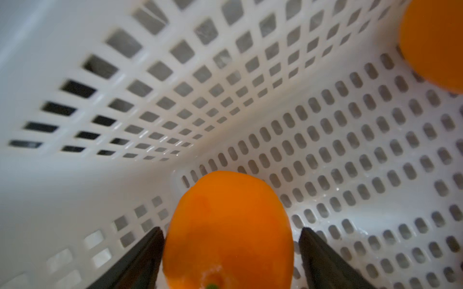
Cam-frame gripper up/down to face the basket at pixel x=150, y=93:
up
left or right from the gripper to the basket:
left
the basket camera distance (cm):
7
